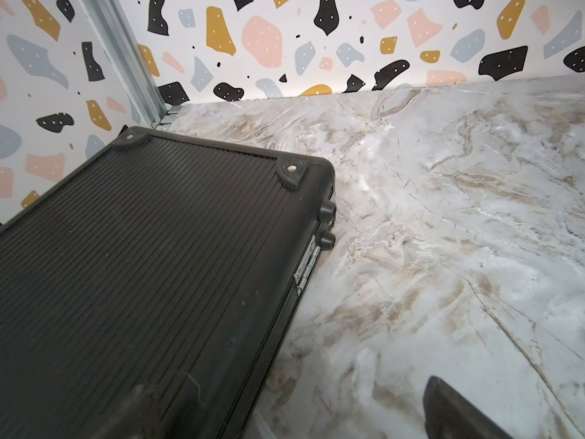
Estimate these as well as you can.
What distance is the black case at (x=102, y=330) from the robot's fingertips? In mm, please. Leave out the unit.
97
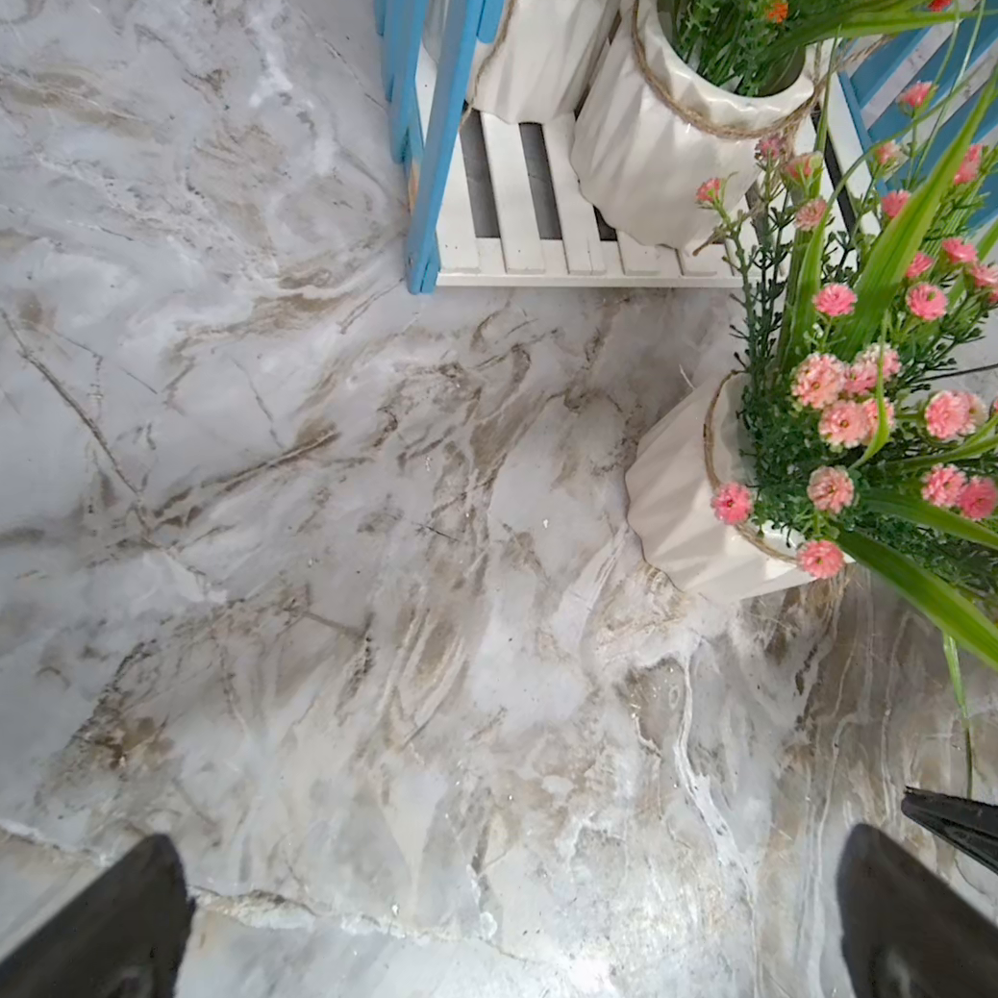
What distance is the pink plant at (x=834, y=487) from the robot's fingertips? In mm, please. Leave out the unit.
154
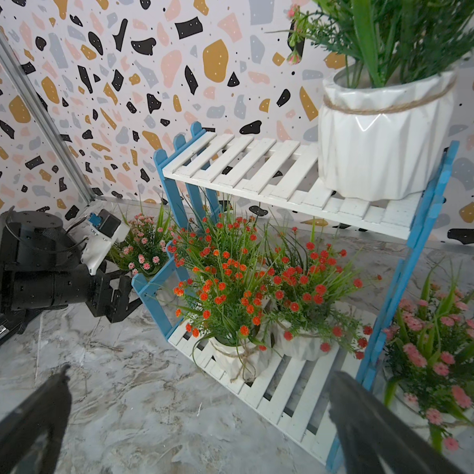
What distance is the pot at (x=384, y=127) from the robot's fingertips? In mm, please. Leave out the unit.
193
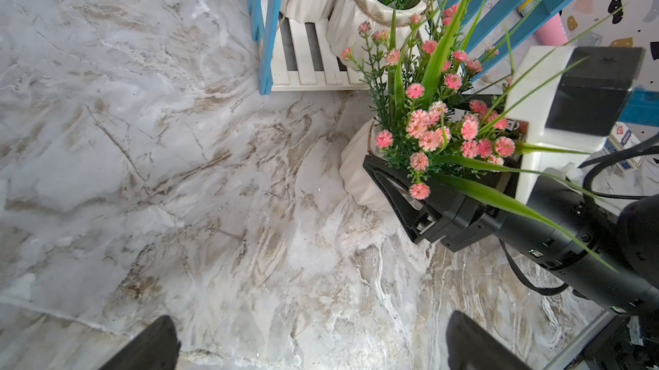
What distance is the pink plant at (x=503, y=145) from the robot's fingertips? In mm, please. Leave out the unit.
141
